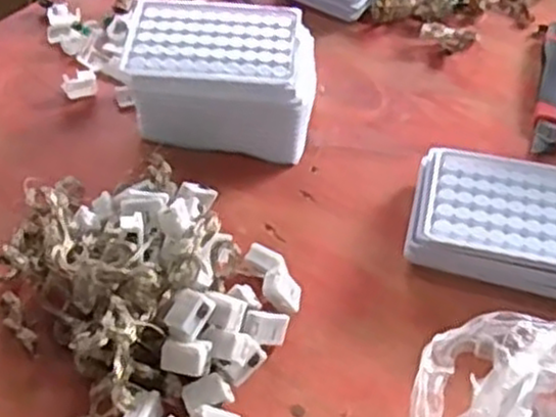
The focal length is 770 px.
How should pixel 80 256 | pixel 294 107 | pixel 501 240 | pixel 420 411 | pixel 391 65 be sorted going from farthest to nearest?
pixel 391 65
pixel 294 107
pixel 501 240
pixel 80 256
pixel 420 411

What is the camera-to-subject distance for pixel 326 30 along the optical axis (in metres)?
0.732

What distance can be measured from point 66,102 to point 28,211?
0.416 ft

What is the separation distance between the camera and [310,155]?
60.4cm

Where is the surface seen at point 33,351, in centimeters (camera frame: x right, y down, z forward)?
(-14.9, 8.7, 46.3)

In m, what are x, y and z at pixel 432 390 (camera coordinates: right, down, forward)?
(0.086, 0.102, 0.428)

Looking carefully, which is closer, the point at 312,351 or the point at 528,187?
the point at 312,351

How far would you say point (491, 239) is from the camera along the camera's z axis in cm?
51.0

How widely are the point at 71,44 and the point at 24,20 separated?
58 millimetres

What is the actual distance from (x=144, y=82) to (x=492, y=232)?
0.878 feet

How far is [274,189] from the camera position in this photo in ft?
1.890

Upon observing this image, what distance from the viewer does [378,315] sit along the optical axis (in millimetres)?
508

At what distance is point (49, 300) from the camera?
0.480 m

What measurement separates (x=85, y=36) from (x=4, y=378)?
13.34 inches

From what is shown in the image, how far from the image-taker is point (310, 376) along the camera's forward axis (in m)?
0.469

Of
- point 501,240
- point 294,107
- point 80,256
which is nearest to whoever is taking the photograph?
point 80,256

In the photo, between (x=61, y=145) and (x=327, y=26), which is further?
(x=327, y=26)

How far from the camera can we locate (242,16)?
0.606m

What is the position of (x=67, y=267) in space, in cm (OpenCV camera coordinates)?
(-12.5, 3.5, 45.3)

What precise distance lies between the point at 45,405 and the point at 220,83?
252 mm

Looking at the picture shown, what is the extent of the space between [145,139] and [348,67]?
8.08 inches

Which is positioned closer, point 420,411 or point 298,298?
point 420,411

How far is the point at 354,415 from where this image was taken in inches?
17.93
